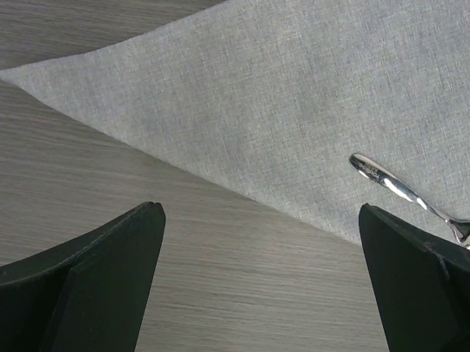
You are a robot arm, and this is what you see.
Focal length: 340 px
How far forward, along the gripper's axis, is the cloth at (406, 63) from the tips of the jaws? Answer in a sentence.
Measured along the approach axis, the fingertips are short of the cloth by 16 cm.

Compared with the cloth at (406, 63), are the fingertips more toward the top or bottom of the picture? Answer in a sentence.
The fingertips are nearer the bottom of the picture than the cloth at (406, 63).

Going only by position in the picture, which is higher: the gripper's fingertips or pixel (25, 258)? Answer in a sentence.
In the picture, the gripper's fingertips appear higher than pixel (25, 258).

